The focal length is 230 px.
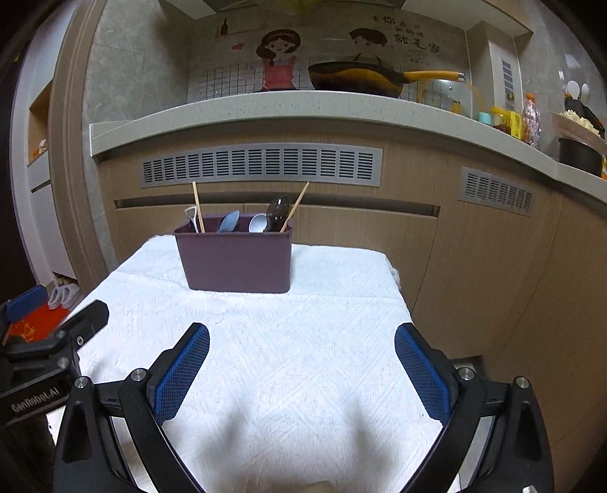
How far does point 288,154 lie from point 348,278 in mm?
268

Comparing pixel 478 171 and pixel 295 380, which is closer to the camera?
pixel 295 380

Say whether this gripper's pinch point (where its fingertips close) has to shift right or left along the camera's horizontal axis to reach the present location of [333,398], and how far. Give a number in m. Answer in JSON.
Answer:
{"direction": "right", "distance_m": 0.031}

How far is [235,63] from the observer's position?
0.76m

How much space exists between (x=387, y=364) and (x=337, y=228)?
317 millimetres

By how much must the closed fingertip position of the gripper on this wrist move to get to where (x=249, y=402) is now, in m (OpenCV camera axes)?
(-0.054, 0.112, 0.071)

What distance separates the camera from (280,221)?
1.208ft

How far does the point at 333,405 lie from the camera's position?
20.1 cm

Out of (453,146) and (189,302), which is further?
(453,146)

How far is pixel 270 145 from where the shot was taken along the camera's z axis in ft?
1.41

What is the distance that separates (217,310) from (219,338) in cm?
5.8

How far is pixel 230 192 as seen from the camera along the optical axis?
49.2cm

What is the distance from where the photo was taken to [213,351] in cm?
25.6

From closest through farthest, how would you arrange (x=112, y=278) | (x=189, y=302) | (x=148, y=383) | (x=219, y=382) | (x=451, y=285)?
1. (x=148, y=383)
2. (x=219, y=382)
3. (x=189, y=302)
4. (x=112, y=278)
5. (x=451, y=285)

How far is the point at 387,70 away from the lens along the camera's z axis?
0.45m

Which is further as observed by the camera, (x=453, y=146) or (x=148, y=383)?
(x=453, y=146)

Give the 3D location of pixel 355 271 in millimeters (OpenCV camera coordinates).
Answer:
(99, 27, 428)

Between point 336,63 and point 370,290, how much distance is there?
1.940 feet

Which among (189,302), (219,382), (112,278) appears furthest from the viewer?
(112,278)

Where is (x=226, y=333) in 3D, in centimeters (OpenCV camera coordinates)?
(-9.9, 10.1, 28.5)

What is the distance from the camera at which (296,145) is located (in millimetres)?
426

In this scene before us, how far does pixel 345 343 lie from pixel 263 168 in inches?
14.33

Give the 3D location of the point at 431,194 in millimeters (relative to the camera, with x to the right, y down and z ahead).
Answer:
(277, -134, 435)

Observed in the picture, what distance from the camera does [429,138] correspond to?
0.38m

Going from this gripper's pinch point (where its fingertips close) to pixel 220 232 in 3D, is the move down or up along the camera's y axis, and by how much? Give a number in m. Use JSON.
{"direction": "up", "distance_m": 0.071}

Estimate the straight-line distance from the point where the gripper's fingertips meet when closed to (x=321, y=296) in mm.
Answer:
234

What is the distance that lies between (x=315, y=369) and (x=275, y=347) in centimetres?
5.7
